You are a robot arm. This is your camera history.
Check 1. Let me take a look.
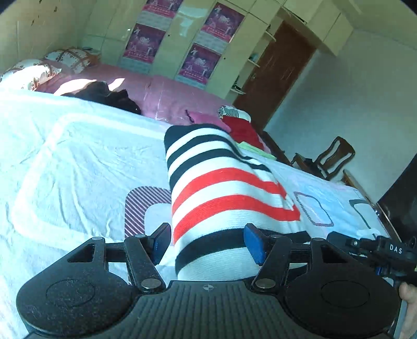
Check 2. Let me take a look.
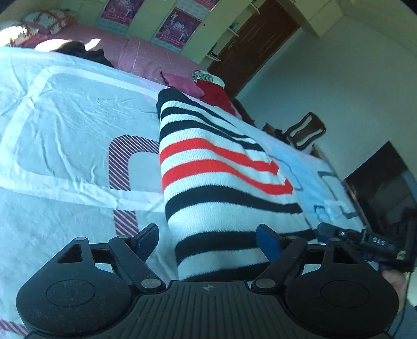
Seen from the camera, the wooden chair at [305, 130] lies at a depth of 2.35 m.
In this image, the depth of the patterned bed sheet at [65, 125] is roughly 0.19 m.
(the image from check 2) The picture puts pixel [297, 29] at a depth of 2.40 m.
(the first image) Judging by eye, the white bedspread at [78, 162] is 0.23 m from the camera.
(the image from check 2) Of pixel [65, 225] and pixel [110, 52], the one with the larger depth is pixel [110, 52].
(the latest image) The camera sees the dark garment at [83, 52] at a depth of 0.70 m.
